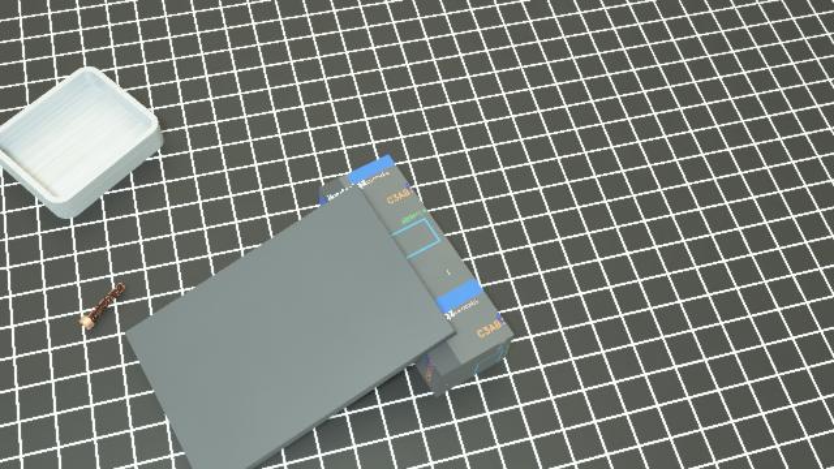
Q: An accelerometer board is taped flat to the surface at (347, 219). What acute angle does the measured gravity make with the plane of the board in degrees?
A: about 75 degrees
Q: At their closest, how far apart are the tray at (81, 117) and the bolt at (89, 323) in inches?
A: about 2 inches
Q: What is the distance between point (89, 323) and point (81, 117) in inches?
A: about 6 inches
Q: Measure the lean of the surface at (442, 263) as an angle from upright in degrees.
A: about 90 degrees
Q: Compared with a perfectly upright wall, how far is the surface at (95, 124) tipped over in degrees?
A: about 90 degrees
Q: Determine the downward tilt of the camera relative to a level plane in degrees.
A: about 61 degrees
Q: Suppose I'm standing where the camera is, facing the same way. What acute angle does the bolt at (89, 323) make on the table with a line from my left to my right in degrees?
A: about 56 degrees
